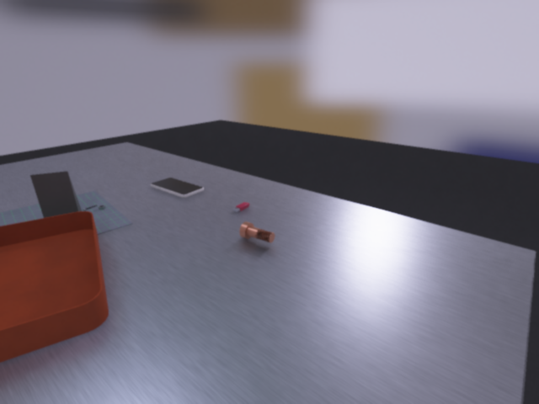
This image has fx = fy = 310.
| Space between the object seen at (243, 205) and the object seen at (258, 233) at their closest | 4.0 in |
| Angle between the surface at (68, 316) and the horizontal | 90 deg |
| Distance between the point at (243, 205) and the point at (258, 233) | 6.2 in |
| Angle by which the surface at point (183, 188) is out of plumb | 90 deg |
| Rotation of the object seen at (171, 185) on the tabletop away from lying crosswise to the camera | 37 deg |
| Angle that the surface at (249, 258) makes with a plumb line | 90 deg |
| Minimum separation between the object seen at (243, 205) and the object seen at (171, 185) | 5.9 in |
